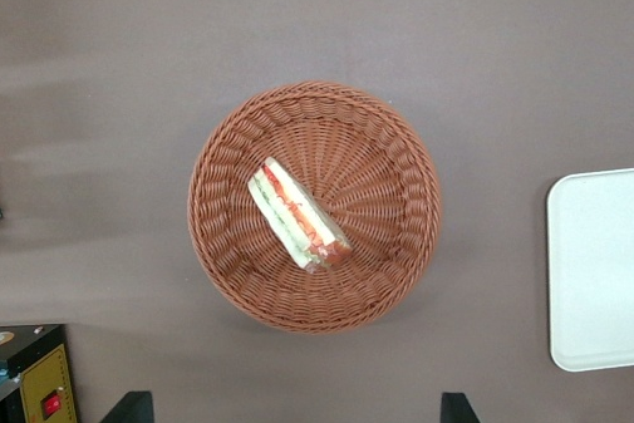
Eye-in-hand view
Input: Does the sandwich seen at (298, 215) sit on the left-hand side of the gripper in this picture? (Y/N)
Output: Y
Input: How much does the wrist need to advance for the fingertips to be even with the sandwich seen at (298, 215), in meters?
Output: Around 0.364 meters forward.
